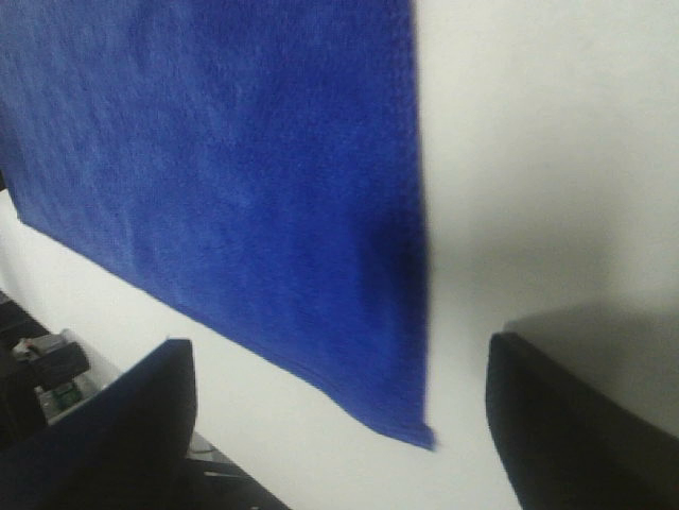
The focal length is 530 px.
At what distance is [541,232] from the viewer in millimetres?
90

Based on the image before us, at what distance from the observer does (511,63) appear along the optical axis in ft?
0.271

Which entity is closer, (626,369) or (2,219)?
(626,369)

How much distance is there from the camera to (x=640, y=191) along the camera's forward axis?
7.8cm

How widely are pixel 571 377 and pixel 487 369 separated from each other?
0.019 m

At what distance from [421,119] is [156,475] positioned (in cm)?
7.9

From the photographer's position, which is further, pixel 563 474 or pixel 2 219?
pixel 2 219

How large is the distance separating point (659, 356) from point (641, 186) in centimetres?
2.9

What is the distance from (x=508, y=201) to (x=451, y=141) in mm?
14

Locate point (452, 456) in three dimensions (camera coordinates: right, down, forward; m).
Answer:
(0.027, 0.053, 0.129)

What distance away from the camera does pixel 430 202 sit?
10.3cm

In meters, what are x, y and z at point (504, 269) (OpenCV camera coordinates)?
(0.030, 0.006, 0.098)

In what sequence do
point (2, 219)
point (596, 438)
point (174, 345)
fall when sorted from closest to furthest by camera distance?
point (596, 438)
point (174, 345)
point (2, 219)

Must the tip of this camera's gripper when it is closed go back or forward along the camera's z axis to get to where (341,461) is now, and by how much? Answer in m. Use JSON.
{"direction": "forward", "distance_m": 0.043}

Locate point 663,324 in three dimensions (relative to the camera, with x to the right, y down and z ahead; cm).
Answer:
(5.1, 1.4, 8.4)

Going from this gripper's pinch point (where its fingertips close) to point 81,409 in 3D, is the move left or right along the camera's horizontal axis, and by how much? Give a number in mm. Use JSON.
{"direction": "left", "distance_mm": 41}

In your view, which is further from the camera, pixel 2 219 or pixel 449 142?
pixel 2 219

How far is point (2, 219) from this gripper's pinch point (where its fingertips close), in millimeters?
270

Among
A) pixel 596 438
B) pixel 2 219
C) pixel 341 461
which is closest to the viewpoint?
pixel 596 438

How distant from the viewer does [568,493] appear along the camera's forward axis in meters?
0.086

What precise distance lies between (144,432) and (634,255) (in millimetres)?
84

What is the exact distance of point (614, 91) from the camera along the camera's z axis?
0.075 m

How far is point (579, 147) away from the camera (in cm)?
8.1

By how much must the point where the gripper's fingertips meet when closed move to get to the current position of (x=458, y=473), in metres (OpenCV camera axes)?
(0.029, 0.026, 0.009)

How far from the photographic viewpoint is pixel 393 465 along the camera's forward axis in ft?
0.479

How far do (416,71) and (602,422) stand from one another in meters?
0.064

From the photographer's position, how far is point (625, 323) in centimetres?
8.8
